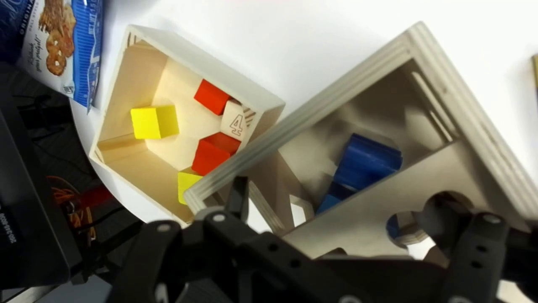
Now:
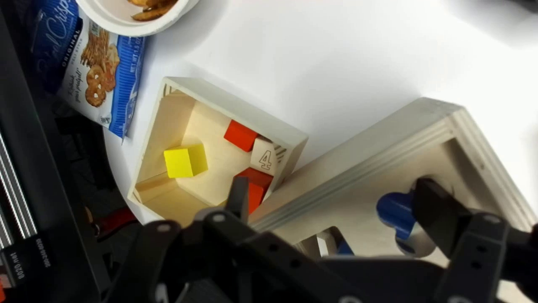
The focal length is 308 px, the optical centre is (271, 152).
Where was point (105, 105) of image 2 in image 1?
[67, 73]
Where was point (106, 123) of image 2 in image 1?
[70, 93]
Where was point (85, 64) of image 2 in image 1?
[44, 30]
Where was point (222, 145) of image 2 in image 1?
[194, 107]
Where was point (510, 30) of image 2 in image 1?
out of view
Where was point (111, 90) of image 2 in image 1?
[71, 55]
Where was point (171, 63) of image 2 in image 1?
[132, 22]
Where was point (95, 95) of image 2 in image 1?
[56, 63]
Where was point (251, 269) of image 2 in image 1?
on the gripper
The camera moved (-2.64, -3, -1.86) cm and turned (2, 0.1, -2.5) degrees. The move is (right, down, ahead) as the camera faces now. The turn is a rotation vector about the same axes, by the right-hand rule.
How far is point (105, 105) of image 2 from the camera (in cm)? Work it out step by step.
Match in image 1: (67, 73)
Lens distortion: small
Corrected for the turn = (67, 73) rotated by (-2, -0.1, 2.5) degrees = (71, 76)
Shift in x = 71 − 105 = -34 px
Pixels from centre = 71 − 271 = -200 px
Depth = (focal length × move right − pixels from centre × move ahead) / shift = (308 × (-2.64) − (-200) × (-1.86)) / (-34) = (-813.12 − 372) / (-34) = -1185.12 / (-34) = 34.9 cm
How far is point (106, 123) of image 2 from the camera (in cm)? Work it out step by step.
Match in image 1: (70, 93)
Lens distortion: small
Corrected for the turn = (70, 93) rotated by (-2, -0.1, 2.5) degrees = (73, 95)
Shift in x = 73 − 106 = -33 px
Pixels from centre = 73 − 271 = -198 px
Depth = (focal length × move right − pixels from centre × move ahead) / shift = (308 × (-2.64) − (-198) × (-1.86)) / (-33) = (-813.12 − 368.28) / (-33) = -1181.4 / (-33) = 35.8 cm
